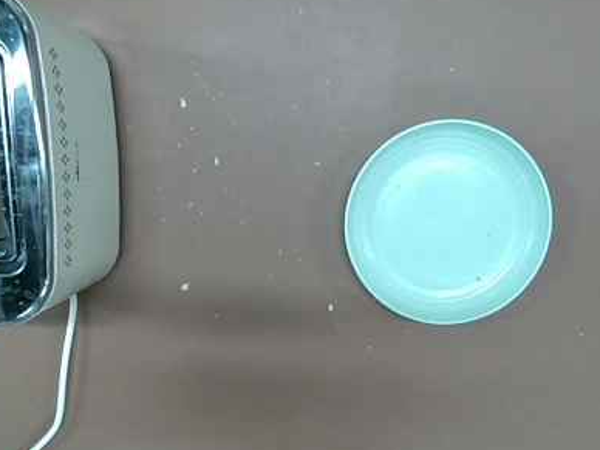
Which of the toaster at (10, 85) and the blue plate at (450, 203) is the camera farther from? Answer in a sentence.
In terms of distance to the camera, between the toaster at (10, 85) and the blue plate at (450, 203) the larger belongs to the blue plate.
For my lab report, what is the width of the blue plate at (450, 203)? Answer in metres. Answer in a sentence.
The real width of the blue plate at (450, 203) is roughly 0.197 metres.
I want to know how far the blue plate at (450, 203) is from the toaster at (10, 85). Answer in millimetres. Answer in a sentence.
A string stretched from the blue plate at (450, 203) to the toaster at (10, 85) would measure 398 millimetres.
